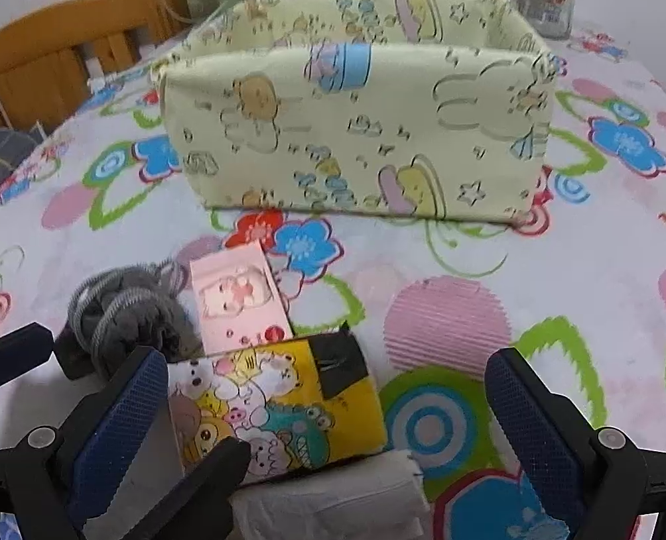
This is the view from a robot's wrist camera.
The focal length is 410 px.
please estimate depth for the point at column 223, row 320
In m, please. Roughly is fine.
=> The depth is 0.18m.
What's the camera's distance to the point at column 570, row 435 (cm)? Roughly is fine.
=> 7cm from the camera.
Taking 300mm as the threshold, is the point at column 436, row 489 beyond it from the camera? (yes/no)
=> no
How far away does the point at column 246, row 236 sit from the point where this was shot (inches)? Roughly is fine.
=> Approximately 9in.
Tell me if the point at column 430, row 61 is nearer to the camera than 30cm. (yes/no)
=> yes
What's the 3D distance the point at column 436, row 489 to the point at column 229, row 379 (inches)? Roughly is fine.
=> Just about 3in.
